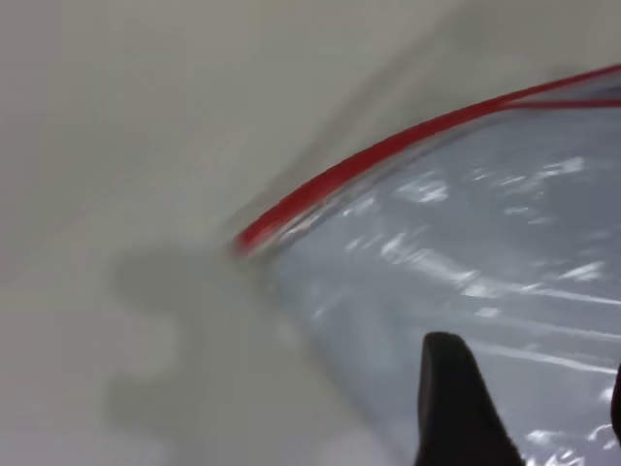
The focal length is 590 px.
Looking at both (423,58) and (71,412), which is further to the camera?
(423,58)

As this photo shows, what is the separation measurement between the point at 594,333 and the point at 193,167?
0.244m

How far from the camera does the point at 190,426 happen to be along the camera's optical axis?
12.10 inches

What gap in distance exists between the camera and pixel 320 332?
12.63 inches

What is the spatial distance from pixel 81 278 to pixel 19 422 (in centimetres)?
7.6

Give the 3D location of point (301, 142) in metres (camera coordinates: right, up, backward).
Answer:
(-0.009, 0.055, -0.330)

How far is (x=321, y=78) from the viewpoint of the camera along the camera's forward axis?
1.099 ft

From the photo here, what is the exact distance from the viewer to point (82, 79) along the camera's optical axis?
31.6 centimetres

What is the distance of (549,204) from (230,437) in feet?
0.721

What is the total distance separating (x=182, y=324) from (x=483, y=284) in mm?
166

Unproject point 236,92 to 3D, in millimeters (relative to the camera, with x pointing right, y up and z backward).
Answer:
(-44, 81, -327)

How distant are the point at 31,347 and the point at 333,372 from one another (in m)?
0.153

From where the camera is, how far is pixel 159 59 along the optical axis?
323 mm

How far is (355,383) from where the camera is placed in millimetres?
322

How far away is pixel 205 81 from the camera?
32.5cm

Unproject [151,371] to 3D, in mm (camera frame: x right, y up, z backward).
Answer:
(-85, -67, -307)

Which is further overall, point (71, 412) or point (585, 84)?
point (585, 84)

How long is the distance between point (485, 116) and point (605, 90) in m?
0.077

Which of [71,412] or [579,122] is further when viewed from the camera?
[579,122]

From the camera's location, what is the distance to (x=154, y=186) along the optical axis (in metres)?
0.316

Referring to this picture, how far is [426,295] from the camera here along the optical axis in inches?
12.98
